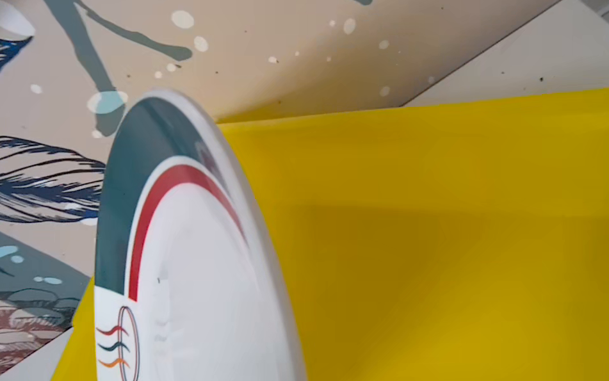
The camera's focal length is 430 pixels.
straight-line distance the teal-rimmed plate at column 206, row 350 to the spot at column 142, row 296 - 5.1cm
viewer distance to the teal-rimmed plate at column 206, row 350 - 16.8cm
d(the spot at column 360, row 82, the spot at column 536, row 74) - 13.9cm
camera-to-spot at column 536, row 74 distance - 34.3cm
the spot at column 94, row 0 camera depth - 30.7cm
the spot at column 1, row 275 depth from viewpoint - 43.7cm
farther of the spot at column 142, row 296 and the spot at column 360, row 82 - the spot at column 360, row 82
